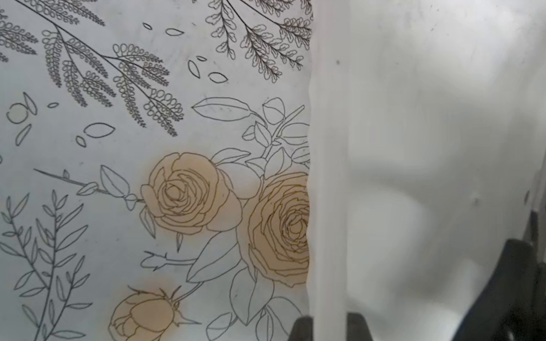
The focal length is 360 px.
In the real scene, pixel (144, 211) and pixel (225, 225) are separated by 2.7cm, point to point.
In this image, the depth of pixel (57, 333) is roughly 12.9cm.
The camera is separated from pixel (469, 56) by 13.5cm.
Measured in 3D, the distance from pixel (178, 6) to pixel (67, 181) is 6.6cm.
